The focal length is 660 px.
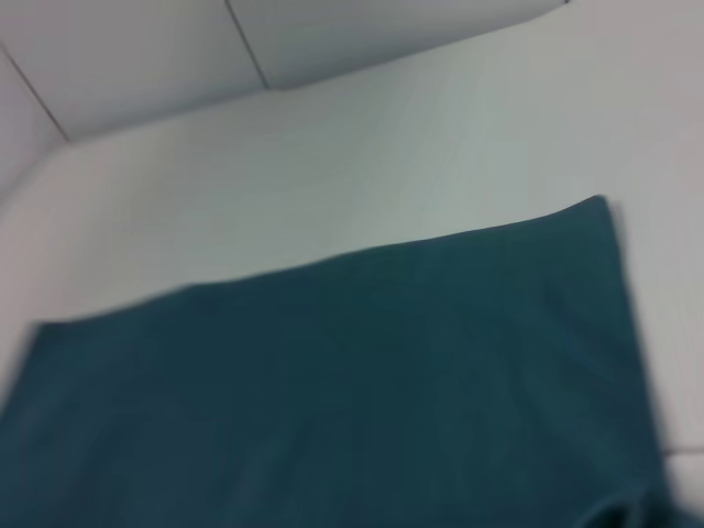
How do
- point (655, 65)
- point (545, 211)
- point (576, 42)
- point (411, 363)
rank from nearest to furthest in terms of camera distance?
point (411, 363)
point (545, 211)
point (655, 65)
point (576, 42)

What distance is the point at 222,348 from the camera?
0.513 metres

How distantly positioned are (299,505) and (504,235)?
9.19 inches

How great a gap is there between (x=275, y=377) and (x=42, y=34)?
2.310 feet

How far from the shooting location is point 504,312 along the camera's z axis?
0.423 m

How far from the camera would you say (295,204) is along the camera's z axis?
2.095ft

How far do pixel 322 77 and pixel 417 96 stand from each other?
0.183 m

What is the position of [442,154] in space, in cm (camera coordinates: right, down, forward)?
(7.6, -10.1, 60.1)

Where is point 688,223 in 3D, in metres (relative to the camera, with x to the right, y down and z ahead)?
(0.206, -0.027, 0.421)

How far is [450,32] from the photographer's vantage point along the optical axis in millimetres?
775

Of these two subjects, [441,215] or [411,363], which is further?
[441,215]

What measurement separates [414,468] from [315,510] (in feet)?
0.198

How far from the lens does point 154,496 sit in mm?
430

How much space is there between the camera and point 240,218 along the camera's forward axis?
661 millimetres

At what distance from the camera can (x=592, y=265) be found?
425 mm

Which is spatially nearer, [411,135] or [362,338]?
[362,338]

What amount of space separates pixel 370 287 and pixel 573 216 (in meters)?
0.153

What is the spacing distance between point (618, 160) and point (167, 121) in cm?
66.0

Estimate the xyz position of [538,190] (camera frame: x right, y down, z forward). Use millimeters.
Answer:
(136, -58, 506)

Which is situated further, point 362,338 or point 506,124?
point 506,124

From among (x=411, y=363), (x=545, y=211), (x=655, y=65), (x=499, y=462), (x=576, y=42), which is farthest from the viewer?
(x=576, y=42)

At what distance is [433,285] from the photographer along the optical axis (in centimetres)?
47.0

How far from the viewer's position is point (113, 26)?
87.9 centimetres
